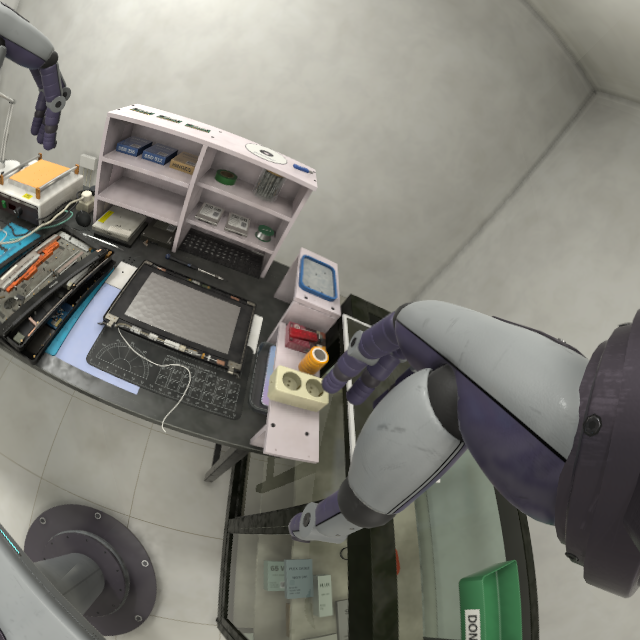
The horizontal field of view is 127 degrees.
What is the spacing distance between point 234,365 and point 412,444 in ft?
1.927

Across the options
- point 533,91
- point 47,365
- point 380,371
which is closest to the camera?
point 380,371

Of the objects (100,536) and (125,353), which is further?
(100,536)

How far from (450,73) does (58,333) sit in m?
2.023

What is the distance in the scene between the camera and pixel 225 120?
133.1 centimetres

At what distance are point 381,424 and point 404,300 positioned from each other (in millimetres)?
2342

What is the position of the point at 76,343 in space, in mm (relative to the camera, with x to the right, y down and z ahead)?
(-498, 48, 440)

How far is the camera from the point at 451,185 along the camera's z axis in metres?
1.601

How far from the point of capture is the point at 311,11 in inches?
34.55

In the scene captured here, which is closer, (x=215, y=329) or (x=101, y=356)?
(x=101, y=356)

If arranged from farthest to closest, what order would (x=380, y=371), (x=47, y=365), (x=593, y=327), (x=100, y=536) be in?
1. (x=593, y=327)
2. (x=100, y=536)
3. (x=47, y=365)
4. (x=380, y=371)

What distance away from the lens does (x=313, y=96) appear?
49.36 inches

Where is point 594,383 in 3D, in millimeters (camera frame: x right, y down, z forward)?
(51, 12, 35)

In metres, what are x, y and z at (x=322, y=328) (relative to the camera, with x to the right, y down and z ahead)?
(0.006, 0.019, 0.655)

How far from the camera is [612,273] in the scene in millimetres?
839

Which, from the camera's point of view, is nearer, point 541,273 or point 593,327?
point 593,327

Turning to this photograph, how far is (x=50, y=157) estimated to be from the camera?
1.253 meters

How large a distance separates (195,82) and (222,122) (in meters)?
0.318

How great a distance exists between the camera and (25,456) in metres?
0.619

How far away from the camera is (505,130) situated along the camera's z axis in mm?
1276

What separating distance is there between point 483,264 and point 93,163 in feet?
9.164

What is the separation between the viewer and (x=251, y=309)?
2.498 feet

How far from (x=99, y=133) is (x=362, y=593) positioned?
2440 mm
